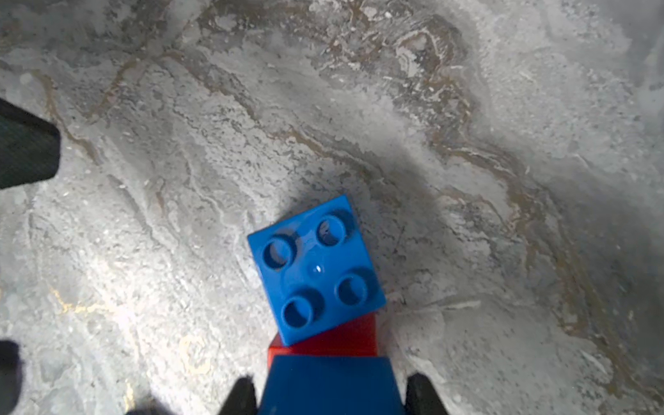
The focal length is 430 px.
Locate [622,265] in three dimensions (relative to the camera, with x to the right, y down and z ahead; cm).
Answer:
(10.3, 1.8, 15.6)

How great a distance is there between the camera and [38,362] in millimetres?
175

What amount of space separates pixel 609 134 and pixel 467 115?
5.1 cm

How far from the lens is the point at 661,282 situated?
155 millimetres

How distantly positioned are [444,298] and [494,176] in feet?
0.149

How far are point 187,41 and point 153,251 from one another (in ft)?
0.255

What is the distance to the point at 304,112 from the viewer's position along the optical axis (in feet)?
0.532

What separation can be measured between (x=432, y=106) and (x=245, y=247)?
0.086 meters

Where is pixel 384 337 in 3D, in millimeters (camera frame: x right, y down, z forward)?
(19, 43, 163)

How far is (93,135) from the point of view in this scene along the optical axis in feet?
0.554

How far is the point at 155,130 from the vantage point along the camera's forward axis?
0.167 metres

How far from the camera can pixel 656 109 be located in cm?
15.2

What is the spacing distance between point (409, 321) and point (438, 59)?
9.1 cm

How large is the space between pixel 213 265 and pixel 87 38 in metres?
0.099

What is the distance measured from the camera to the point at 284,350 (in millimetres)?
129

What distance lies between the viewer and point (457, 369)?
0.162 metres

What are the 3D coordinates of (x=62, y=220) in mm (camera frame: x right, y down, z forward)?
(-106, 4, 171)

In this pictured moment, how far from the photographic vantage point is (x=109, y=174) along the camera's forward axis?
0.555 ft
